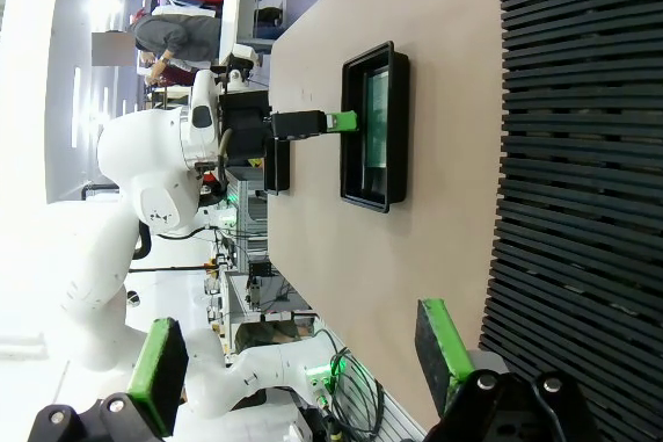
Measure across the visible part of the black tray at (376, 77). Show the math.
True size ≈ 19.2 cm
Edge pixels: (374, 48), (374, 209)
Size in pixels = 209 - 48 = 161 px
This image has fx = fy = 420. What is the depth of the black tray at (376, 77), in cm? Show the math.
Depth = focal length × true size / size in pixels = 420 × 19.2 / 161 = 50.1 cm
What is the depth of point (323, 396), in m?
1.022
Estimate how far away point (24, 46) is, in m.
3.397
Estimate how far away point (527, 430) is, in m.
0.089
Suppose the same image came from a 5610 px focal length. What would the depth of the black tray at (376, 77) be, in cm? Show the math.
Depth = focal length × true size / size in pixels = 5610 × 19.2 / 161 = 669.0 cm
